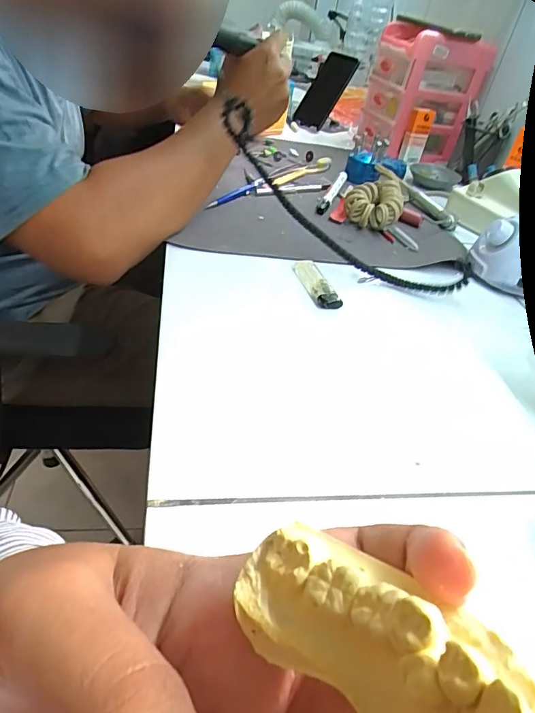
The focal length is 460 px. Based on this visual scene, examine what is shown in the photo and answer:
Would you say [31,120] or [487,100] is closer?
[31,120]

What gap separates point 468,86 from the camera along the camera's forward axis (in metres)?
0.82

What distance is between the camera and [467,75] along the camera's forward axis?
0.81 meters

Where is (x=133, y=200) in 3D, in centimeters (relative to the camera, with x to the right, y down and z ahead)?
(-12.4, -14.5, 43.1)

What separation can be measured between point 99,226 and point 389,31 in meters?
0.69

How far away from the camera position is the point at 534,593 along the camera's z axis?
260 mm

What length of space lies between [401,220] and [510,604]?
0.48 meters

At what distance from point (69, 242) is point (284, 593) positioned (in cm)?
42.8

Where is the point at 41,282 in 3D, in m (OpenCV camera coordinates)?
(-0.322, -0.106, 0.659)

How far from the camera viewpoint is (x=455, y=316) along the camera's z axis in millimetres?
494

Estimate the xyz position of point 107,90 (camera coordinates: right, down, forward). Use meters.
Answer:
(-0.361, -0.601, 1.048)

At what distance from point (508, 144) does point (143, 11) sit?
0.62 meters

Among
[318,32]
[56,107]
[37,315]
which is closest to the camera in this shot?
[56,107]

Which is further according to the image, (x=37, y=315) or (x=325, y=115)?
(x=325, y=115)

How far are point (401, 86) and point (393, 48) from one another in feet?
0.21

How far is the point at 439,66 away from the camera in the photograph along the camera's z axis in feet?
2.58

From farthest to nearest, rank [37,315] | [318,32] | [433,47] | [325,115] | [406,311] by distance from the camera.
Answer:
[318,32] → [325,115] → [433,47] → [37,315] → [406,311]

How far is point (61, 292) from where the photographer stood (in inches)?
27.15

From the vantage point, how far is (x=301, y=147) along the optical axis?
0.83m

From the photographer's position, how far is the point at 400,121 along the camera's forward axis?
2.774 ft

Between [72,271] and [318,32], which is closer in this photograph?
[72,271]

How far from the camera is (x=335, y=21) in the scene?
1371 millimetres

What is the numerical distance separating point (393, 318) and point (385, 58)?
22.68 inches
